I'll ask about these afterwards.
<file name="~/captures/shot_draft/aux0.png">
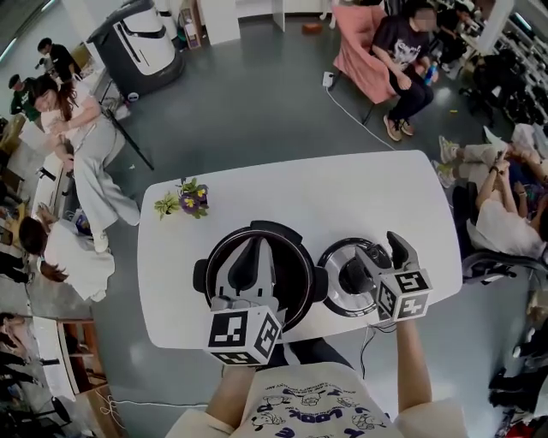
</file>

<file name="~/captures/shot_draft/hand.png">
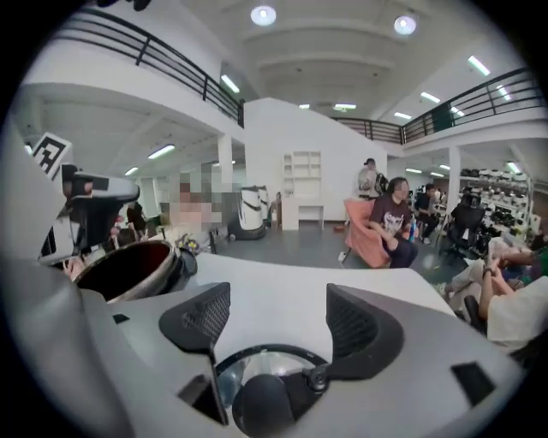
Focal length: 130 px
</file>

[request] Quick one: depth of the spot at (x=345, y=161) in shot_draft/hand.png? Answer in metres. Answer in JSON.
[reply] {"value_m": 2.97}
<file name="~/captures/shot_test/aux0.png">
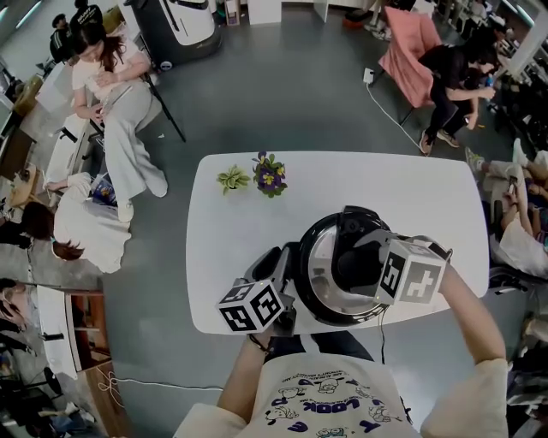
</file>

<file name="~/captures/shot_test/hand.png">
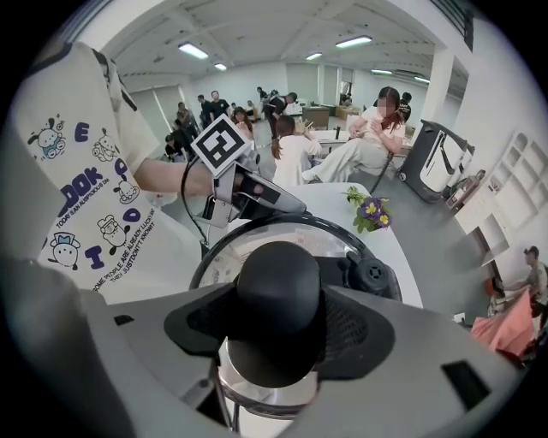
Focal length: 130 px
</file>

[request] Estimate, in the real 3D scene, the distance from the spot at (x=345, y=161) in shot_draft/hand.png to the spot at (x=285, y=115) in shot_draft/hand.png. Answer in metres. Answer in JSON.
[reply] {"value_m": 2.05}
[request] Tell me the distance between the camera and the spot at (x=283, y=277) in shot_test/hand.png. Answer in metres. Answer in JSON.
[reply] {"value_m": 0.08}
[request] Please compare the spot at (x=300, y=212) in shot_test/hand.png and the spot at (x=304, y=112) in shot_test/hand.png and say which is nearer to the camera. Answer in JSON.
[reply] {"value": "spot at (x=300, y=212) in shot_test/hand.png"}
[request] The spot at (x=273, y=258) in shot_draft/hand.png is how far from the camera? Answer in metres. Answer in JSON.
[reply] {"value_m": 1.95}
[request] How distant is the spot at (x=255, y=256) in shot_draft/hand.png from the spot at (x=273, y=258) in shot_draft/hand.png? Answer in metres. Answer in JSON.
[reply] {"value_m": 0.31}
